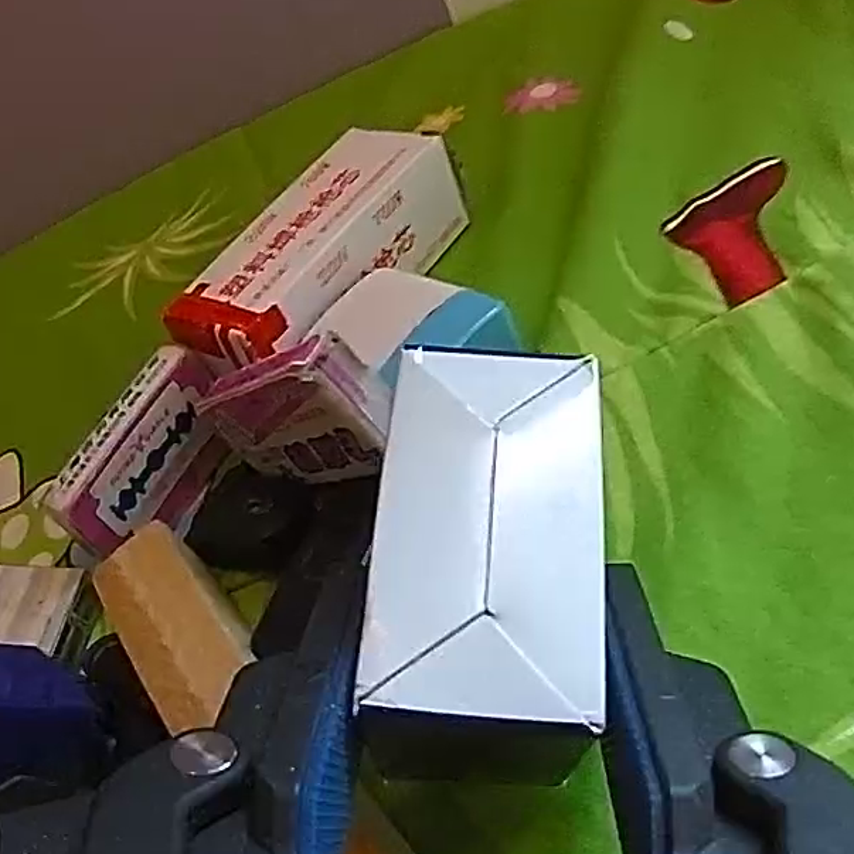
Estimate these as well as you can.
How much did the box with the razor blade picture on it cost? Can't tell from the photo.
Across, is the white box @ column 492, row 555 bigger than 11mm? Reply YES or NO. YES
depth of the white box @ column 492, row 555 approximately 100mm
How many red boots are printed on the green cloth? Just one in view.
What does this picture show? A gripper holds a white box above a green cloth with a printed pattern, next to a pile of small boxes, blocks and other objects.
